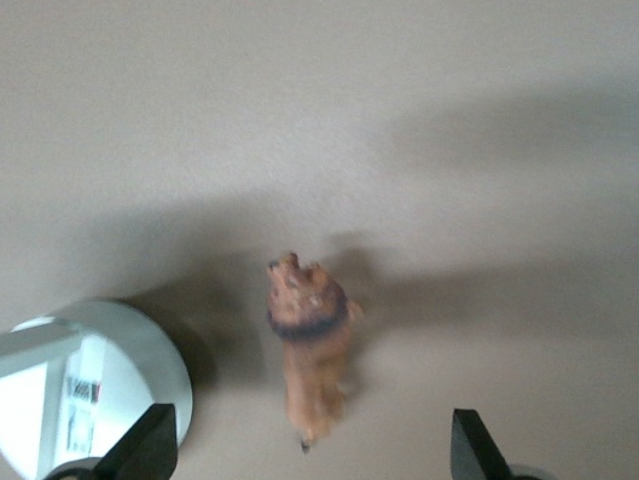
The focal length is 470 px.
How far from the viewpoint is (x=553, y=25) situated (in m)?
0.215

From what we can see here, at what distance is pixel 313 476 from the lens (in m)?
0.283

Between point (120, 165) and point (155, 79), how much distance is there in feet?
0.176

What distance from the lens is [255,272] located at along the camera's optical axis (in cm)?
27.1

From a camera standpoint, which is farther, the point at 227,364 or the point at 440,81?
the point at 227,364

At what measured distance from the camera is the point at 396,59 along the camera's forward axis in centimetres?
23.5

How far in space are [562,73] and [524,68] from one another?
0.017 meters

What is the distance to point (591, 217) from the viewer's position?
0.223 meters

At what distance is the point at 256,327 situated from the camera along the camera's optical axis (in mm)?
276

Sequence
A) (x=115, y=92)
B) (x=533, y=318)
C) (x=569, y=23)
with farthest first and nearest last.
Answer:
(x=115, y=92), (x=533, y=318), (x=569, y=23)

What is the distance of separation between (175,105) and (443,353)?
7.94 inches

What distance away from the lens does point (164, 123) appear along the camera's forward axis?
270 mm

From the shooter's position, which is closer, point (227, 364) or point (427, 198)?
point (427, 198)

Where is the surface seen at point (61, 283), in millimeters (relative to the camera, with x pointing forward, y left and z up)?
(304, 164, -28)

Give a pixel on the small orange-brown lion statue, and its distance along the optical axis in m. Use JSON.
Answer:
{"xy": [308, 350], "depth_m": 0.198}

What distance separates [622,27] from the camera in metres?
0.208

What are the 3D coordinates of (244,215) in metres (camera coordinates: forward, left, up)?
(0.267, 0.042, 0.013)

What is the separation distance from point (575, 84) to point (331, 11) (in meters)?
0.124
